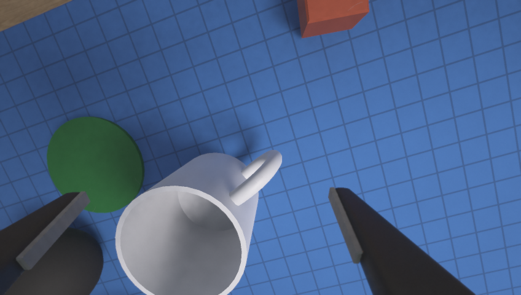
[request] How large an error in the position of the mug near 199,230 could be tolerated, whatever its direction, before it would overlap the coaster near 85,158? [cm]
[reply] about 3 cm
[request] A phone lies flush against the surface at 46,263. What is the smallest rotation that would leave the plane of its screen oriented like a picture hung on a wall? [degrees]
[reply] about 33°
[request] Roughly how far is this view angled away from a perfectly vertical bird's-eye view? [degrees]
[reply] about 12°
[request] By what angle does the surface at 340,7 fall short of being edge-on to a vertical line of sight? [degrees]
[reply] about 90°
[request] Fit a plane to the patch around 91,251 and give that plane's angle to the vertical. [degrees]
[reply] about 13°
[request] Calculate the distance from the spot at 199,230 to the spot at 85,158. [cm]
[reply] about 12 cm
